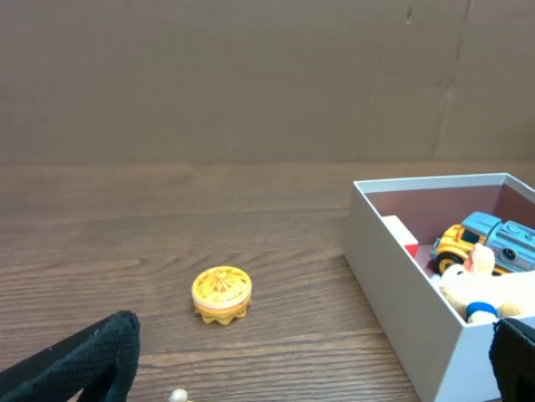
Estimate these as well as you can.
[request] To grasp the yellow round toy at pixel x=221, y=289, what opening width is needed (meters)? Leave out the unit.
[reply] 0.049
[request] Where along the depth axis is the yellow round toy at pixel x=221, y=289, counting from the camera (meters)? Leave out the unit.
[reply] 0.315
